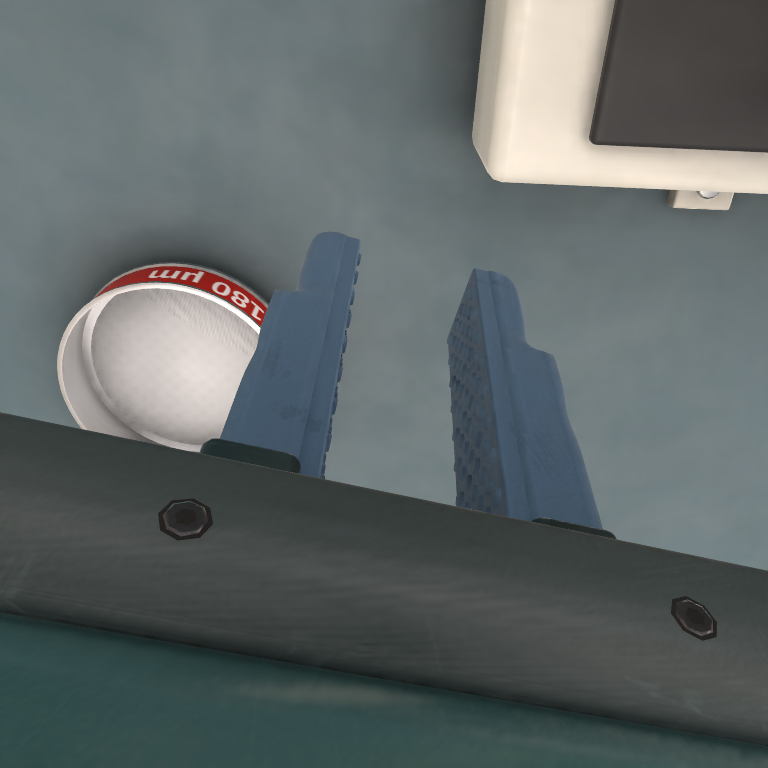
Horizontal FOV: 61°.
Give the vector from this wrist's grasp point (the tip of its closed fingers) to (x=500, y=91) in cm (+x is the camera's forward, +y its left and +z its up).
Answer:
(5.1, -3.1, 6.9)

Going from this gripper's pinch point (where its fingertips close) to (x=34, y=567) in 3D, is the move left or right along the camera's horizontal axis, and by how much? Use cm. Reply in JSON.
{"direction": "left", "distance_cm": 3.3}

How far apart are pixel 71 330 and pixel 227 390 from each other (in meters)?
0.076

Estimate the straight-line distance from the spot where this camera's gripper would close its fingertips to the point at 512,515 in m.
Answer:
0.075

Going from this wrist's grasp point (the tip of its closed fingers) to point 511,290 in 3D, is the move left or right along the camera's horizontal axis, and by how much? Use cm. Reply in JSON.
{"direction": "right", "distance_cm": 2.2}

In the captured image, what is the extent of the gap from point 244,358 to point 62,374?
81 mm

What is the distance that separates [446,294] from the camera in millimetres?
306

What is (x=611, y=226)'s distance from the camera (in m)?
0.288

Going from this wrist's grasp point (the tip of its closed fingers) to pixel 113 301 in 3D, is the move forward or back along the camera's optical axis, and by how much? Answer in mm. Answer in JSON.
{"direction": "forward", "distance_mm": 149}

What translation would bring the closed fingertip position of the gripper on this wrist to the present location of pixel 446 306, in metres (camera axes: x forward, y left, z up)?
(0.158, -0.024, 0.015)

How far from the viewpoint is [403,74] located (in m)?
0.258

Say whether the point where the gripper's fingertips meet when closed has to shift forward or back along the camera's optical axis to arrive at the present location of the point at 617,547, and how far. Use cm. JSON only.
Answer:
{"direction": "back", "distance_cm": 8.1}

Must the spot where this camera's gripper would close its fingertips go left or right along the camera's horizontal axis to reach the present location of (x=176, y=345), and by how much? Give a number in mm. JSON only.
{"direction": "left", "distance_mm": 104}

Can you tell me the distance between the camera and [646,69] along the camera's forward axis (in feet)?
0.626

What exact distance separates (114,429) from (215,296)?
10.2 centimetres

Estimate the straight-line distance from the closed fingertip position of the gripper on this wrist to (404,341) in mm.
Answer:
168

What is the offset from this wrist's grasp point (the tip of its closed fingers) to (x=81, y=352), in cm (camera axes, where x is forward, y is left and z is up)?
(16.2, 15.0, -0.7)

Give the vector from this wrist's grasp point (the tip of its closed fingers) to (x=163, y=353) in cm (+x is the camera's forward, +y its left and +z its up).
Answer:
(16.3, 11.1, -0.7)

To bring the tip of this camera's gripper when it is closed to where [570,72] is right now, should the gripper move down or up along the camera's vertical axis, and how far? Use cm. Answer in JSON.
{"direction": "up", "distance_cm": 7.2}

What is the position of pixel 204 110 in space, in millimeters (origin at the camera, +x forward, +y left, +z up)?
(266, 73, 112)
